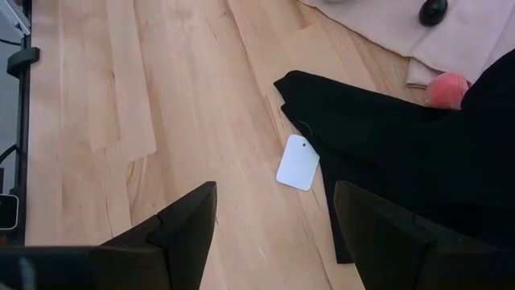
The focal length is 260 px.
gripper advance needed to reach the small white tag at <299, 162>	14.6 centimetres.
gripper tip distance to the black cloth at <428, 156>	18.4 centimetres.
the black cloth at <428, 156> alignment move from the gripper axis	14.0 centimetres right and 3.1 centimetres down.
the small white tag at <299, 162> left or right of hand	Right.
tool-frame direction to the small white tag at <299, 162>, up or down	Down.
